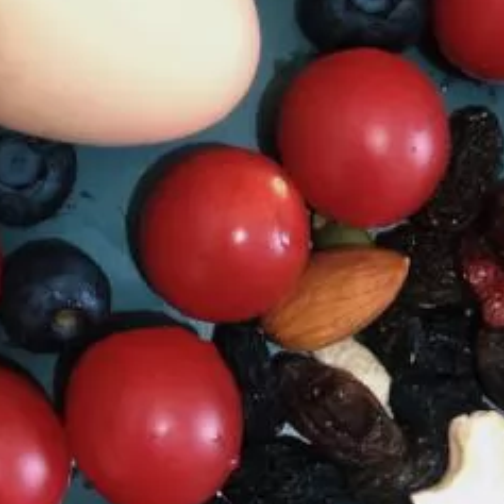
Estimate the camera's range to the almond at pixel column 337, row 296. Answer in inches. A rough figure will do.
10
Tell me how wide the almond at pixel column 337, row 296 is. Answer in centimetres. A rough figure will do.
1
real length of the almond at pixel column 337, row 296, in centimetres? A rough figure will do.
2
